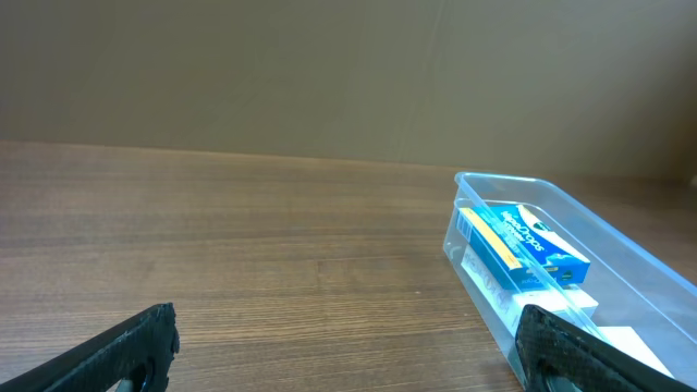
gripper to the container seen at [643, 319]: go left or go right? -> right
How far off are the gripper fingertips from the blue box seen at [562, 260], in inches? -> 11.9
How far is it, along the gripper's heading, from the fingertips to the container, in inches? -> 6.4
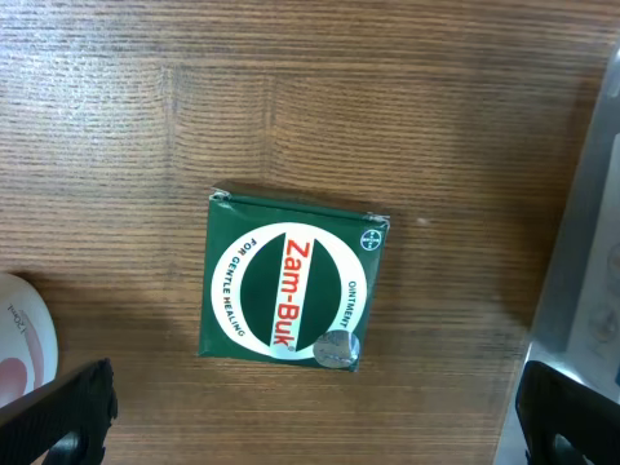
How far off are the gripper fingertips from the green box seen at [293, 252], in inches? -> 2.3
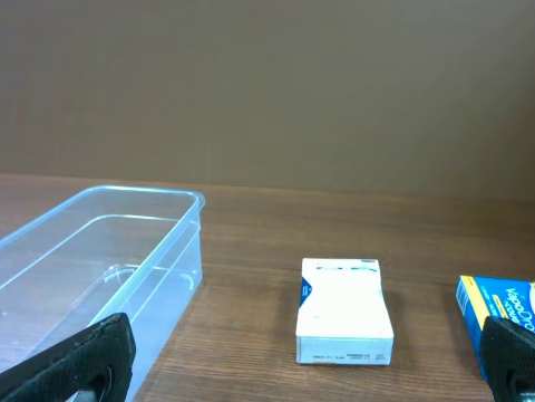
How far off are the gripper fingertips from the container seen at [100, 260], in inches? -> 15.1
